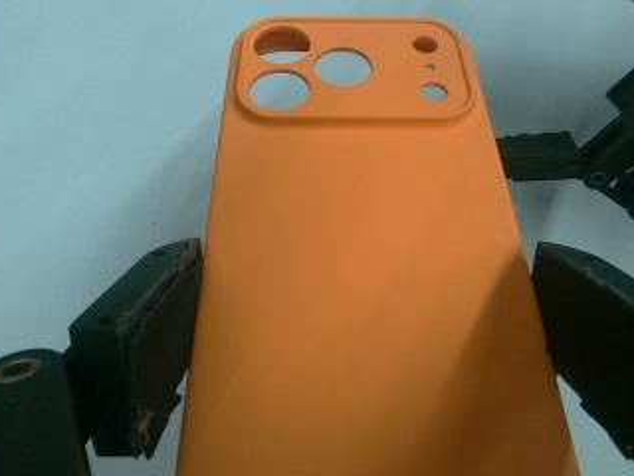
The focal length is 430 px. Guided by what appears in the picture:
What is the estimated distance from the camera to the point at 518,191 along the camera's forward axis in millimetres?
219

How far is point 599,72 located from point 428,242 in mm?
261

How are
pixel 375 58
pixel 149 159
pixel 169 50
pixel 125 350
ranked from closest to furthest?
1. pixel 125 350
2. pixel 375 58
3. pixel 149 159
4. pixel 169 50

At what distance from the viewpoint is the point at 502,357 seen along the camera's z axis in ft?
0.261

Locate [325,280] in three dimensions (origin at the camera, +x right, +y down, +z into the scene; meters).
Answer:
(0.002, 0.008, 0.085)

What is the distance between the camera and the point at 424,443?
7.3cm

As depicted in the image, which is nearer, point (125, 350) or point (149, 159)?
point (125, 350)

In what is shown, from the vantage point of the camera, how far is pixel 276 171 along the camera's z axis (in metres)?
0.096

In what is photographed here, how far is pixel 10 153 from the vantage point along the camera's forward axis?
0.622 feet

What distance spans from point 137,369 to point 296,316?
0.029m

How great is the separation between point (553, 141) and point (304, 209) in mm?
124

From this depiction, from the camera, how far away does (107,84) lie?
0.699 feet

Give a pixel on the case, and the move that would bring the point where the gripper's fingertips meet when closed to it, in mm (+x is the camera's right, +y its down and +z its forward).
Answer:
[355,246], offset (-5, -6, -25)

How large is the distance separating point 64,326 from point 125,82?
0.123 m

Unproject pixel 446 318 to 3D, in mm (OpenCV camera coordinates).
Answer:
(25, 15, 82)

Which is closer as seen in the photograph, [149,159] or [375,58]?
[375,58]

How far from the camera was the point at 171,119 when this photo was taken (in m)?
0.209

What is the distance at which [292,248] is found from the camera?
8.8 centimetres
